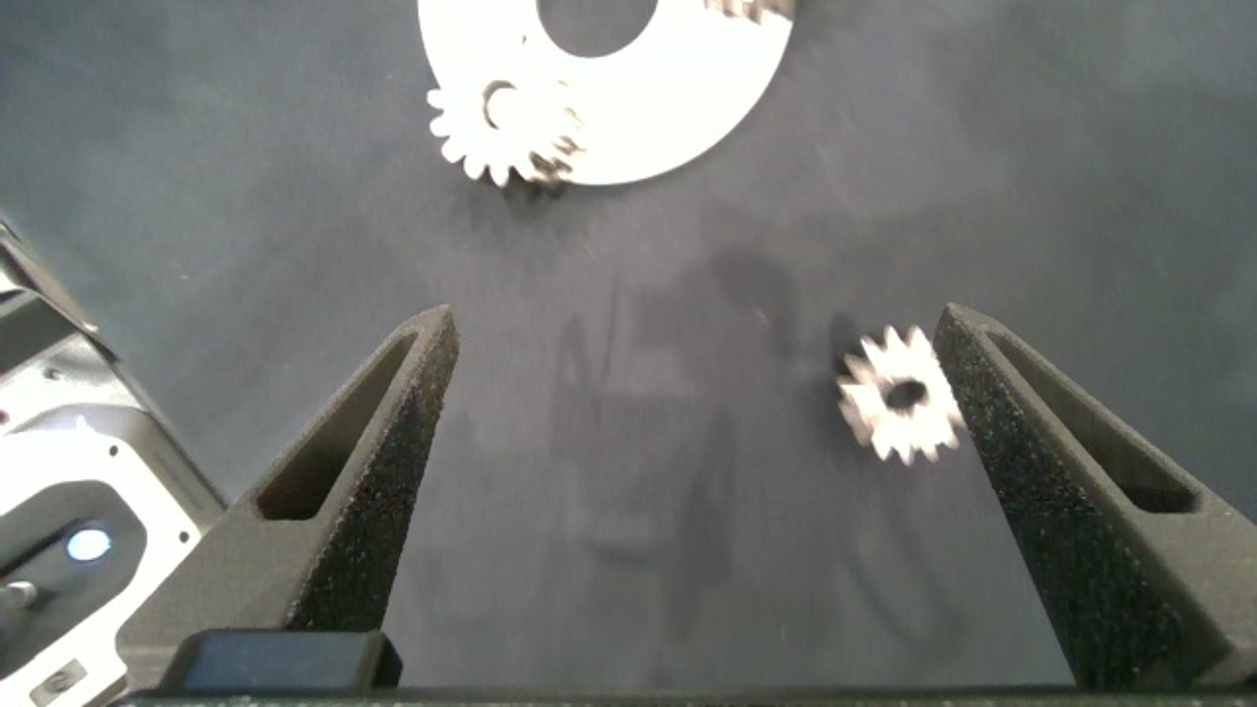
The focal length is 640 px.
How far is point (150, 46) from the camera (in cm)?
26.7
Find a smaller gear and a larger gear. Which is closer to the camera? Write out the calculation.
Smaller gear: pixel (900, 395), depth ~ 20.9 cm
Larger gear: pixel (501, 134), depth ~ 23.8 cm
Comparison: 20.9 < 23.8
Closer to the camera: smaller gear
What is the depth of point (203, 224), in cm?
27.1
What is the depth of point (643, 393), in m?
0.25
